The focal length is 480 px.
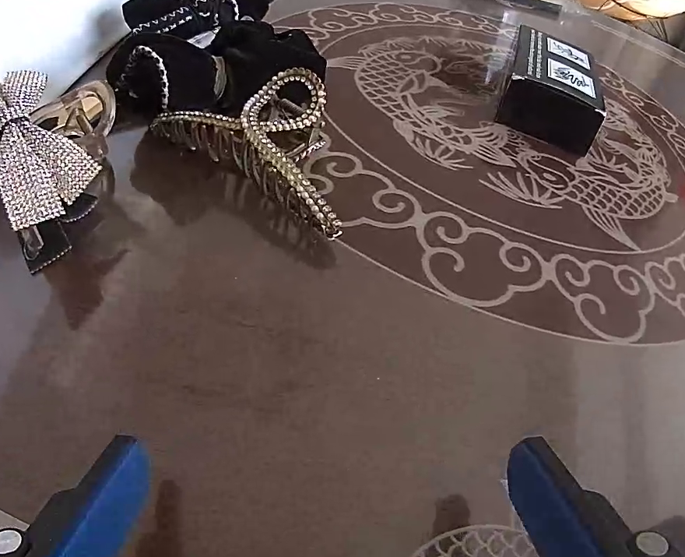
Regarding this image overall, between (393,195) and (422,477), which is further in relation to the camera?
(393,195)

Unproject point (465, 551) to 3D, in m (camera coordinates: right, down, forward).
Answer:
(0.036, 0.078, 0.119)

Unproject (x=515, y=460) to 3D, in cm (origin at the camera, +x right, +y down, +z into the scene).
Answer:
(4.4, 4.5, 11.0)

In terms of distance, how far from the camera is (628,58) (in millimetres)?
395

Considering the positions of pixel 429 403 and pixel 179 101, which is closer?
pixel 429 403

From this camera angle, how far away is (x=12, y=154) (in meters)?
0.136

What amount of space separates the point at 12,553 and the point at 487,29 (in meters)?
0.437

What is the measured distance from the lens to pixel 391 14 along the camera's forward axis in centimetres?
34.8

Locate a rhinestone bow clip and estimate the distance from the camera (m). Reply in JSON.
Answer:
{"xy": [36, 151], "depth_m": 0.145}

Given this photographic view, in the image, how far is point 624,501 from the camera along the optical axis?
0.130 metres

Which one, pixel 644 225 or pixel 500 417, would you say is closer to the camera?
pixel 500 417

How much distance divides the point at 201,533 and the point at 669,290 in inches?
8.79

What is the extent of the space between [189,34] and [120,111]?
0.211ft

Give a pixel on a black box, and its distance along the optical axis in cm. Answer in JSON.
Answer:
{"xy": [551, 93], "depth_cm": 22.9}

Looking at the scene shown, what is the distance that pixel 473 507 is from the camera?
0.127 meters

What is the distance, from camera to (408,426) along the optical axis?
0.142 metres

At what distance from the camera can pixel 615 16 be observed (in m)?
1.600

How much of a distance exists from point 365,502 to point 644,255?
182 millimetres

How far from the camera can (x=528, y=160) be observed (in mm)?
237
